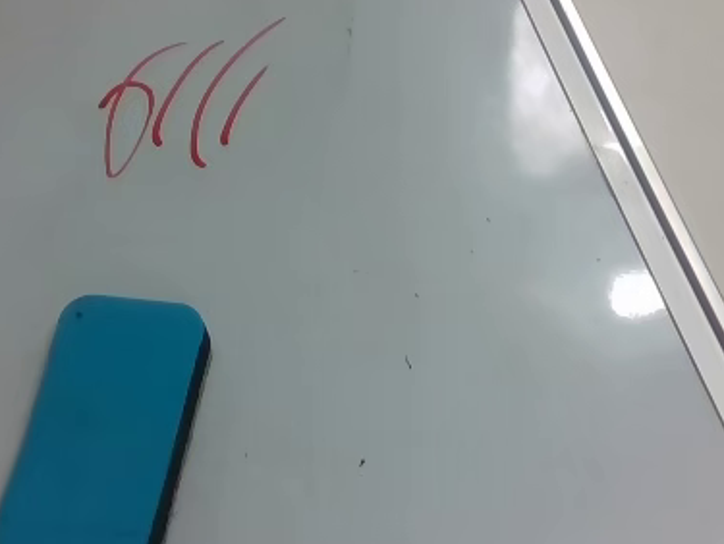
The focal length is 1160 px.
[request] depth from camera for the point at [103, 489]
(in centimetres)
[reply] ~36.8 cm
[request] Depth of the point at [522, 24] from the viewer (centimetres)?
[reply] ~48.4 cm
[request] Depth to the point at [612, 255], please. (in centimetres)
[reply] ~41.4 cm
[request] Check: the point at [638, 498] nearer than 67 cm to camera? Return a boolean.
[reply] true
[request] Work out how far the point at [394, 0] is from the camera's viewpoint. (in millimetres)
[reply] ~499 mm
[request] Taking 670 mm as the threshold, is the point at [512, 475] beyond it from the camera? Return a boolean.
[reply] false
